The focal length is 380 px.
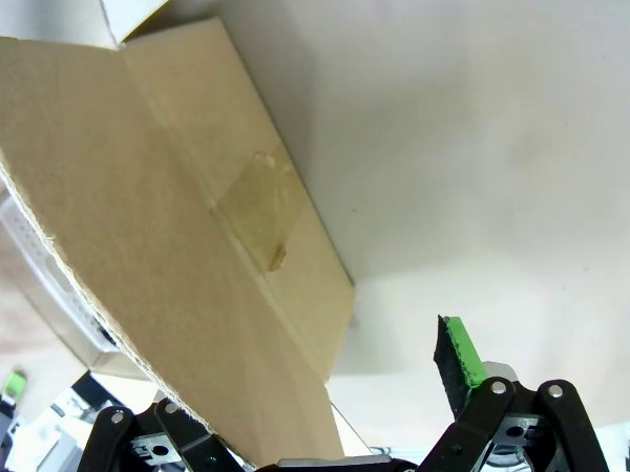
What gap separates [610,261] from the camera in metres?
0.242

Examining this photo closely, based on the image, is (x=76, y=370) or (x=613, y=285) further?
(x=76, y=370)

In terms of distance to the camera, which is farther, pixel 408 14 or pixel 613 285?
pixel 613 285

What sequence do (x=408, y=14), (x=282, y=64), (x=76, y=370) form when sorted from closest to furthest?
(x=408, y=14) < (x=282, y=64) < (x=76, y=370)

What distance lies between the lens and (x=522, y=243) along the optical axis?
0.861ft

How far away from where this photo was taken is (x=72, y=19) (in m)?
0.256

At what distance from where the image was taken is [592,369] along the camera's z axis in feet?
1.018

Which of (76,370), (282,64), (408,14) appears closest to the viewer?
(408,14)

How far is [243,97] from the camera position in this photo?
0.237 meters

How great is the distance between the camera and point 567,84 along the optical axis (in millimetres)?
188

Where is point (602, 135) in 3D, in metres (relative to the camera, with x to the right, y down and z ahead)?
(0.189, -0.067, 0.196)

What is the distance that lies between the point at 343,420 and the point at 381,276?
0.916 feet

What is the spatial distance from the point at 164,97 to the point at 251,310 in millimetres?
115

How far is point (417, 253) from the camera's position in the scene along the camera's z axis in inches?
11.72

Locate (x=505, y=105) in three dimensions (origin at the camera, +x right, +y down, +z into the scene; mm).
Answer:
(120, -83, 212)

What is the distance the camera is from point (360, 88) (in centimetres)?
23.6

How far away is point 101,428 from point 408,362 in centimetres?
33.9

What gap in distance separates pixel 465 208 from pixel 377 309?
13.3cm

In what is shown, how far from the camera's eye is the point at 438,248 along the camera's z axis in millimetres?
289

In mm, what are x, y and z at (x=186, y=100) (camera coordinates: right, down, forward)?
(-68, -72, 188)

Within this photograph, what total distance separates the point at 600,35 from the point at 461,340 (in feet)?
0.666

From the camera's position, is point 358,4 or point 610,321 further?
point 610,321

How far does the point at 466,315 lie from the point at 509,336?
52 millimetres
